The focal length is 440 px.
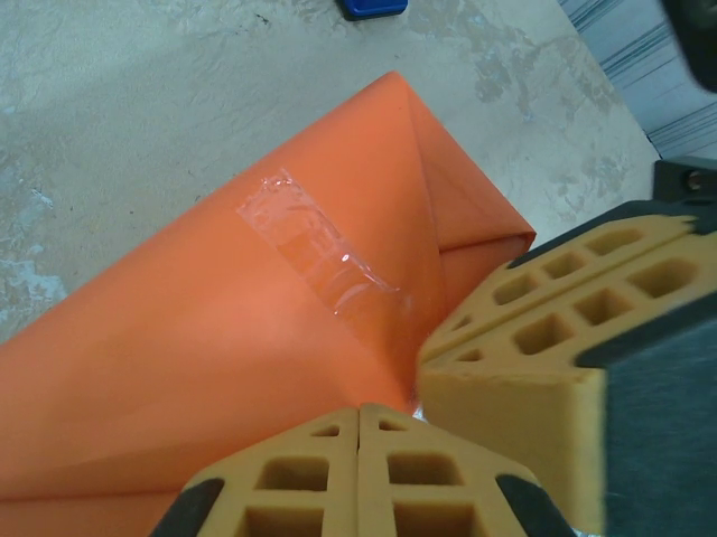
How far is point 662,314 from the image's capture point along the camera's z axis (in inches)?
2.75

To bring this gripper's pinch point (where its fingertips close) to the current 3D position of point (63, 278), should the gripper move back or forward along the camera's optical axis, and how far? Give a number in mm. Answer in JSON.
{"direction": "forward", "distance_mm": 112}

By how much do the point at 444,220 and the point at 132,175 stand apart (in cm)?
18.6

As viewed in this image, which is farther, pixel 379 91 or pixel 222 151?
pixel 222 151

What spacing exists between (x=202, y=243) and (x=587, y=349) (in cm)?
7.3

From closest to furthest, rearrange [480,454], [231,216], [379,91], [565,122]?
[480,454] < [231,216] < [379,91] < [565,122]

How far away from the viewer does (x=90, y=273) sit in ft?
0.694

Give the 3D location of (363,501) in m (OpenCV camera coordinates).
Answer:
(0.001, 0.031, 0.058)

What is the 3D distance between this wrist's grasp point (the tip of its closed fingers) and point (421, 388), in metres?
0.016

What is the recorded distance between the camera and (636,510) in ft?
0.249

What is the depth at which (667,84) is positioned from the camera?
21.49 inches

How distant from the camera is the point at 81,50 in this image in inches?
9.21

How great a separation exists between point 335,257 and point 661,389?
0.208 feet

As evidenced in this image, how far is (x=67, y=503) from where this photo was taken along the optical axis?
0.239 ft

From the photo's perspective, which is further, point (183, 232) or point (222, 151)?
point (222, 151)

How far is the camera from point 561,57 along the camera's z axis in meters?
0.469

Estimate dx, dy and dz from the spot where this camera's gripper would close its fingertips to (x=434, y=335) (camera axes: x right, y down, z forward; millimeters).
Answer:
(18, -18, 8)

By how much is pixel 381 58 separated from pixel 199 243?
0.303 metres

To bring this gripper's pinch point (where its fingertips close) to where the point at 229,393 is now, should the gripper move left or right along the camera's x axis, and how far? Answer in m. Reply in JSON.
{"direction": "left", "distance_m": 0.024}

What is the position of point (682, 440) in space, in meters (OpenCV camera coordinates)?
(0.054, 0.028, 0.070)

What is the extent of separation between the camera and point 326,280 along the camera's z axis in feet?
0.311

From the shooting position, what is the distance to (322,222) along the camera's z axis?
0.320ft

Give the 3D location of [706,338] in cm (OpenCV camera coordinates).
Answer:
(5.2, 1.1, 6.4)

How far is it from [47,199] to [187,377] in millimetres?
185

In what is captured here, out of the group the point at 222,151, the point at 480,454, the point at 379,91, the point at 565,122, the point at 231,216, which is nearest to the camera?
the point at 480,454

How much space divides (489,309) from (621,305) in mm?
27

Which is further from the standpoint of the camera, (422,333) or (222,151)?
(222,151)
